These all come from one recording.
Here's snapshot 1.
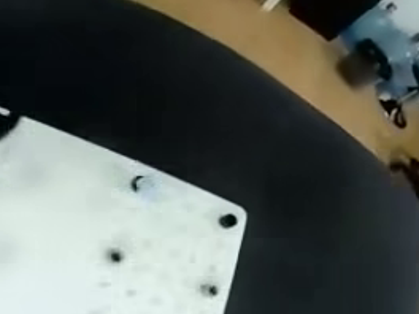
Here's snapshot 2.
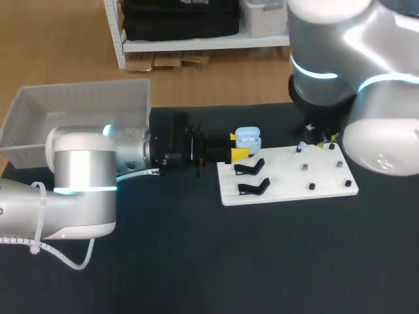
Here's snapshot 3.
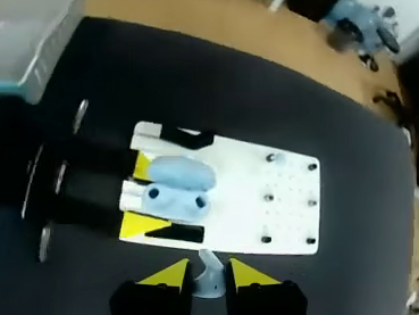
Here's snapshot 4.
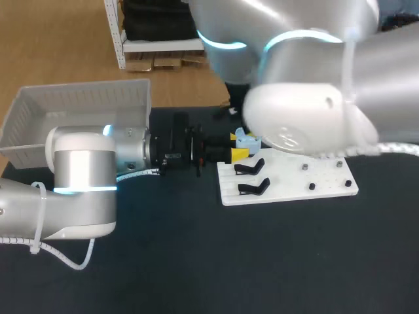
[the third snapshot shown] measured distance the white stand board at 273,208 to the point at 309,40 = 181 centimeters.
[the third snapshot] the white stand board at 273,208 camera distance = 34 centimeters.
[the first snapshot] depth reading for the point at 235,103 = 35 centimeters.
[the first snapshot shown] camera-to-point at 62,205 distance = 23 centimeters.
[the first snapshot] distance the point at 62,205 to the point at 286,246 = 21 centimeters.
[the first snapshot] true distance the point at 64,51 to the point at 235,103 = 18 centimeters.
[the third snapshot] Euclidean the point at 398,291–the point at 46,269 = 69 centimeters.
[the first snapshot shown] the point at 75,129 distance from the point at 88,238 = 9 centimeters.
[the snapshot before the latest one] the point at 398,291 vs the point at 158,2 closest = The point at 398,291.
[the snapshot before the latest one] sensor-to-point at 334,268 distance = 34 centimeters.
